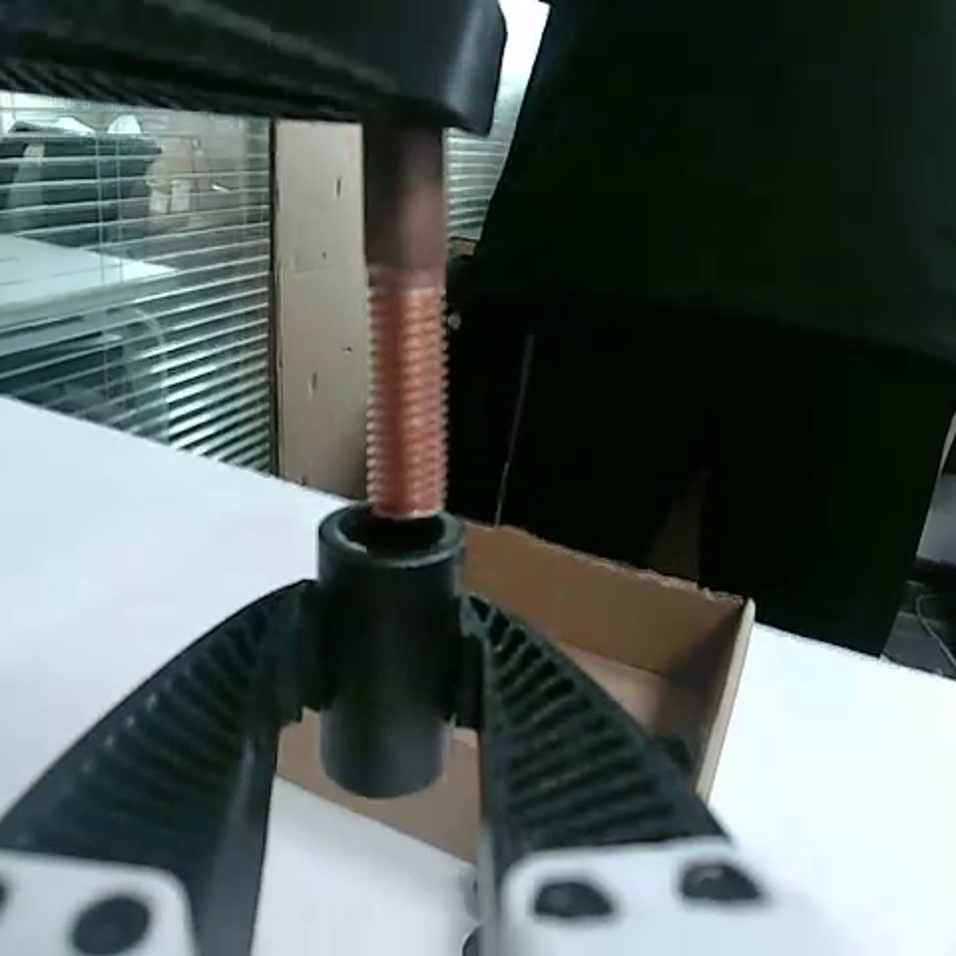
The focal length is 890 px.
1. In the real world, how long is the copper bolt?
around 2.0 inches
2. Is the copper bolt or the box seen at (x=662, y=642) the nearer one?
the copper bolt
